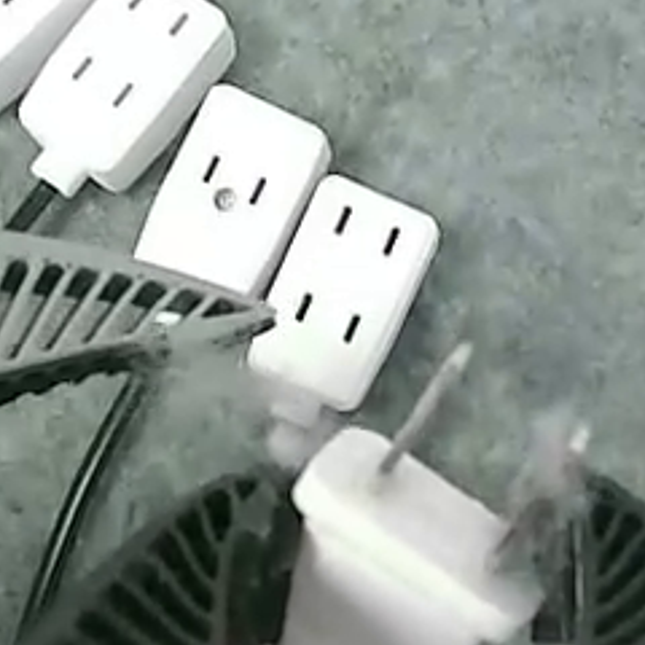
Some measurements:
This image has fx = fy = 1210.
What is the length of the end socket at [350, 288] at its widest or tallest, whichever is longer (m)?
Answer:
0.047 m
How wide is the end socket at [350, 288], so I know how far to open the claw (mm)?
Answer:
30 mm
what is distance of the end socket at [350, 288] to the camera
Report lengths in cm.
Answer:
26.8 cm
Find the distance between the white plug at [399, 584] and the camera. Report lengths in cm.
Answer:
11.6 cm
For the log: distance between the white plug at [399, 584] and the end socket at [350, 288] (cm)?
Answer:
15.7 cm
